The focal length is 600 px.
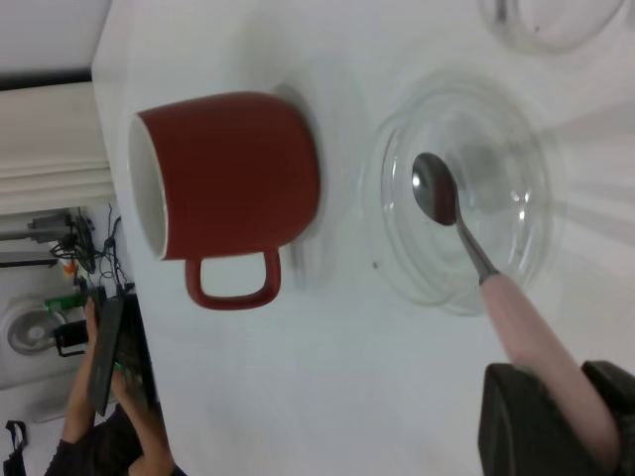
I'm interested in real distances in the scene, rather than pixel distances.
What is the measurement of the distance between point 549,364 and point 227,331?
439 mm

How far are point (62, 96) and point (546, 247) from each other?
798 mm

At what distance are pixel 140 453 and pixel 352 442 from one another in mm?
1626

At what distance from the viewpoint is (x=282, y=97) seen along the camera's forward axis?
355mm

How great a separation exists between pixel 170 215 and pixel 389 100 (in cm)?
11.8

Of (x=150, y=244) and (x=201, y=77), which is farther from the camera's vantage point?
(x=201, y=77)

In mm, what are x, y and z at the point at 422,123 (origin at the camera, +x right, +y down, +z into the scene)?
(45, -50, 250)

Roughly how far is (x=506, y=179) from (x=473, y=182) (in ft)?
0.053

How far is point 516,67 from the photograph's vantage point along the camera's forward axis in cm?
20.3

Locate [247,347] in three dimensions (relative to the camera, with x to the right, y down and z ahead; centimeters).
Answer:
(-5.3, 8.6, 49.6)

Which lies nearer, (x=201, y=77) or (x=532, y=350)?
(x=532, y=350)

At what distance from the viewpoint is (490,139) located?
21.9 cm

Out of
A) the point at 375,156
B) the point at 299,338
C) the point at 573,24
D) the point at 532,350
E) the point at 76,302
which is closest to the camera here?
the point at 532,350

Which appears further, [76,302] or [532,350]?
[76,302]

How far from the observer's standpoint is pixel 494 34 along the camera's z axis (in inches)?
8.23

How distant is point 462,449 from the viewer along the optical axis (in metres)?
0.268

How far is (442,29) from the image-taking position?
0.231 metres

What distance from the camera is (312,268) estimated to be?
0.364m

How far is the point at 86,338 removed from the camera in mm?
2191

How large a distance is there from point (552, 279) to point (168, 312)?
58.4 centimetres

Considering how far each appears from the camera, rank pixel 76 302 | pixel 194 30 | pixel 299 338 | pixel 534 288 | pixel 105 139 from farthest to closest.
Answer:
pixel 76 302 → pixel 105 139 → pixel 194 30 → pixel 299 338 → pixel 534 288

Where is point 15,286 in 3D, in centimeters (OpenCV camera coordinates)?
(-124.5, 17.9, 255.7)

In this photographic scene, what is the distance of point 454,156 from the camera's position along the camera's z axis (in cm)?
23.7
